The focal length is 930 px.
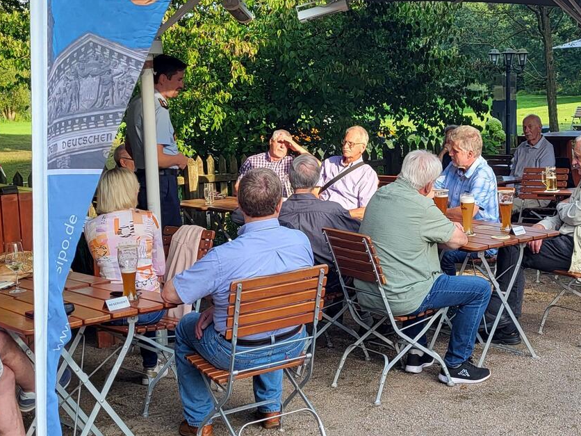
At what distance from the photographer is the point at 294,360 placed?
4.10m

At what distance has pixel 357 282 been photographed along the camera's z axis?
4.93m

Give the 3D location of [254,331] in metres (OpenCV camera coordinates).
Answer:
(-0.14, 0.46, 3.84)

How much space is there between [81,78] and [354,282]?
2472mm

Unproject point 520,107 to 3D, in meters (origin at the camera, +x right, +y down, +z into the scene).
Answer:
(9.68, -4.64, 37.98)

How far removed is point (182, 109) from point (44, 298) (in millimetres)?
7515

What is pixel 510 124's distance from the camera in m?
13.4

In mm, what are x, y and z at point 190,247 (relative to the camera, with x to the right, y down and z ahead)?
(-475, 138, 4610)

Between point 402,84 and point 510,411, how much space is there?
232 inches

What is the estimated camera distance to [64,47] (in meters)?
2.77

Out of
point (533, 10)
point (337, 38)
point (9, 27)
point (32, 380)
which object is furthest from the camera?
point (533, 10)

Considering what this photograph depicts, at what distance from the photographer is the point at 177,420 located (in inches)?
183

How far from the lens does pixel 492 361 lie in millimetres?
5249

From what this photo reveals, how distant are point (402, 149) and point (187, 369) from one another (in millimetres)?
6079

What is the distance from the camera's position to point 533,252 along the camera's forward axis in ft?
18.8

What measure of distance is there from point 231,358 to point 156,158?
1.95 meters

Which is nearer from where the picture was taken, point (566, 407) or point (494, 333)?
point (566, 407)

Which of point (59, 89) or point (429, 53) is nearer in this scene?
point (59, 89)

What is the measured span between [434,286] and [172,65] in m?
2.54

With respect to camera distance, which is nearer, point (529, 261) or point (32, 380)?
point (32, 380)

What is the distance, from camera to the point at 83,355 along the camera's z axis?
17.8 ft

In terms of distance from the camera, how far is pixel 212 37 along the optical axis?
32.3 ft

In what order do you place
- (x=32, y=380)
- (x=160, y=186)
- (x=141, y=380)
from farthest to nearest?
(x=160, y=186) → (x=141, y=380) → (x=32, y=380)
